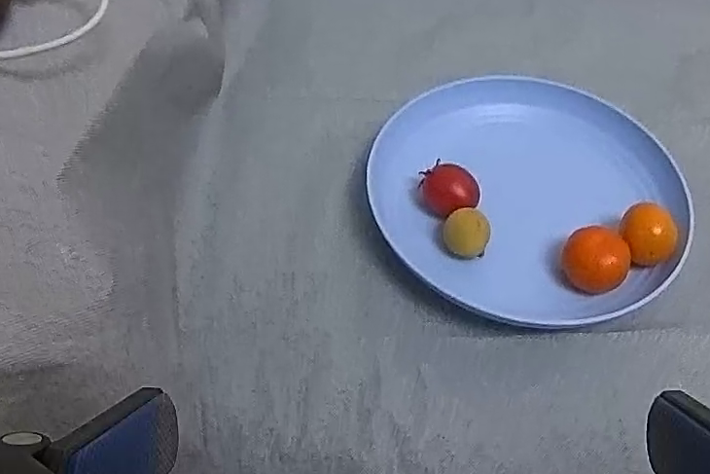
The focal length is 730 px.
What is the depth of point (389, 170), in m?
0.431
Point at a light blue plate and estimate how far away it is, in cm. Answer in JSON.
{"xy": [559, 162], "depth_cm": 45.2}
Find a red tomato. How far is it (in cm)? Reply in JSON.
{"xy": [450, 188], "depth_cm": 40.8}
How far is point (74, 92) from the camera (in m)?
0.290
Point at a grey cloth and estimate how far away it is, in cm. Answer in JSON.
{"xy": [61, 232], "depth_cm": 25.2}
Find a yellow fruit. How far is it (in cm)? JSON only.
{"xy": [467, 232], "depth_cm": 39.4}
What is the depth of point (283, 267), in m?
0.394
